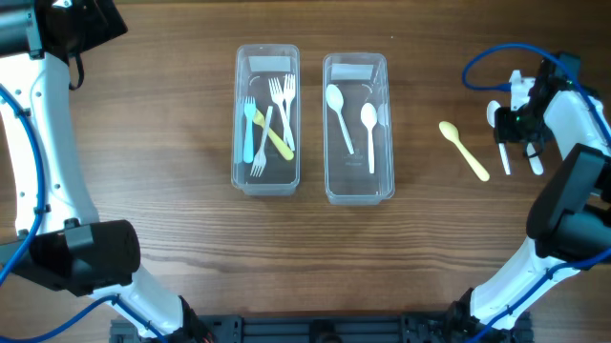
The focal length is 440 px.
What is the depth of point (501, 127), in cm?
83.8
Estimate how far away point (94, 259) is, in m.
0.440
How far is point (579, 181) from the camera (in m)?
0.487
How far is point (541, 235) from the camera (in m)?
0.509
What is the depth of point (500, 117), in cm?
84.1
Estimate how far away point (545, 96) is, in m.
0.670
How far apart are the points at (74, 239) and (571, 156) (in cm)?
53.9
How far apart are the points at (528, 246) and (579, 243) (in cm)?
6.6
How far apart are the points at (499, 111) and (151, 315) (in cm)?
71.0
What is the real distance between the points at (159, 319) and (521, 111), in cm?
70.4
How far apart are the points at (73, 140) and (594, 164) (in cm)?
56.9
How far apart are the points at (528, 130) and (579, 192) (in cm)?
32.3
